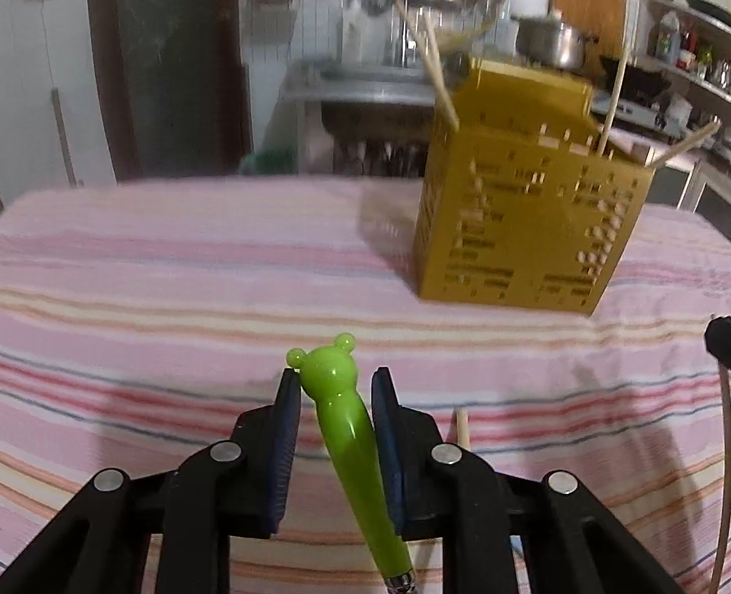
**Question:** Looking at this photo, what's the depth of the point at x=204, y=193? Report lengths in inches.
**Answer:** I'd say 14.5in.

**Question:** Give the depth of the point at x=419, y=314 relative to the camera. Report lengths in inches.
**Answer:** 10.5in.

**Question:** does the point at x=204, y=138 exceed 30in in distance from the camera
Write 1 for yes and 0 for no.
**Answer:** 1

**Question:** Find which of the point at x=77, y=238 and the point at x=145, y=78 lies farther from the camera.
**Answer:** That's the point at x=145, y=78.

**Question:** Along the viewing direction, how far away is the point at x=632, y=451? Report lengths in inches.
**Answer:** The point at x=632, y=451 sits about 7.2in away.

